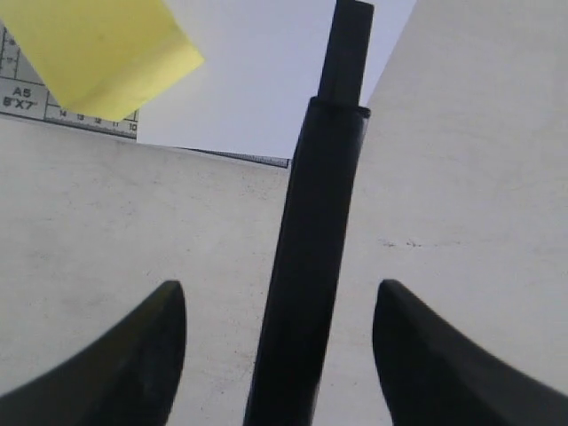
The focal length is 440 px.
**Question:** how do i move the hand so it points straight at the thick handle at (315,249), left/right and up/down
Answer in cm.
**Answer:** right: 0.8 cm, up: 2.5 cm

